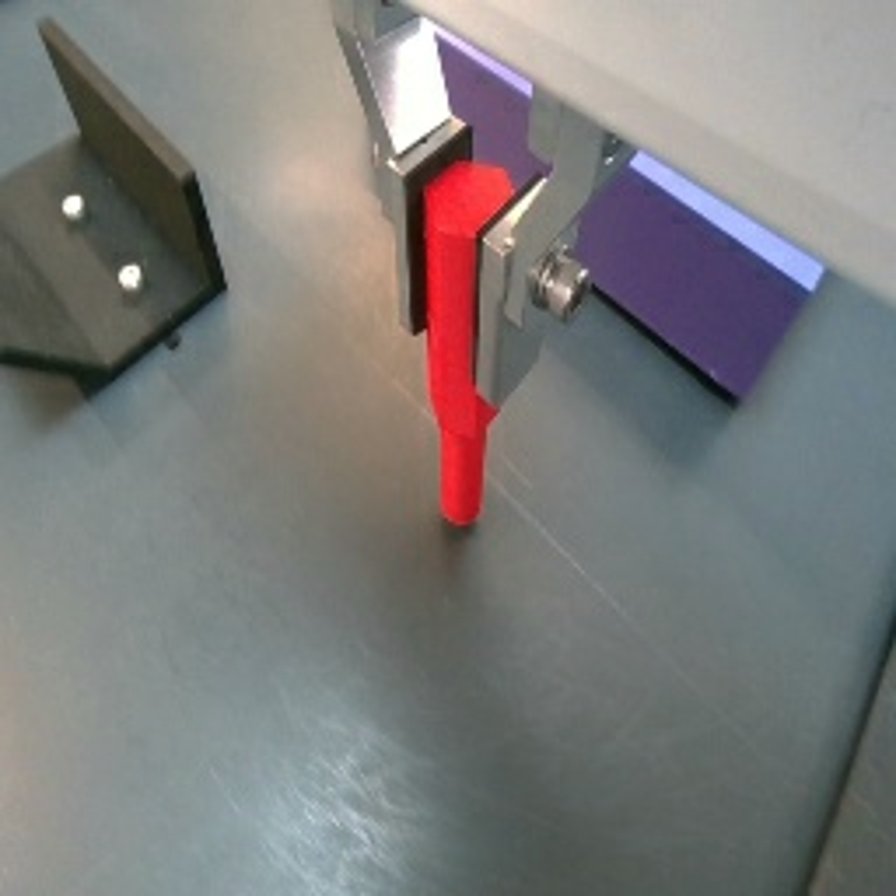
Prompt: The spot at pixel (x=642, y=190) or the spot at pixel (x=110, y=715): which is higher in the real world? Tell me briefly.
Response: It's the spot at pixel (x=642, y=190).

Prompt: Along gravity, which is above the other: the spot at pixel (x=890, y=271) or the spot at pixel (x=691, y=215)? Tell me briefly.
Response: It's the spot at pixel (x=890, y=271).

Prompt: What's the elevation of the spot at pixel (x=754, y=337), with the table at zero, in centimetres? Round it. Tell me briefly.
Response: It's 3 cm up.

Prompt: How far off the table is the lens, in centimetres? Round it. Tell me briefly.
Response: The camera is at 19 cm.

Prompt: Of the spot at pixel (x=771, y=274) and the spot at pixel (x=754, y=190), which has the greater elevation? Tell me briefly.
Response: The spot at pixel (x=754, y=190) is higher.

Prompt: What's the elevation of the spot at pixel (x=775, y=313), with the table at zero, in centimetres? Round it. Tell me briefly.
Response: Its height is 4 cm.

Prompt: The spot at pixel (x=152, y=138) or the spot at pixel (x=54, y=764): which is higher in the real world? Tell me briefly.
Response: It's the spot at pixel (x=152, y=138).

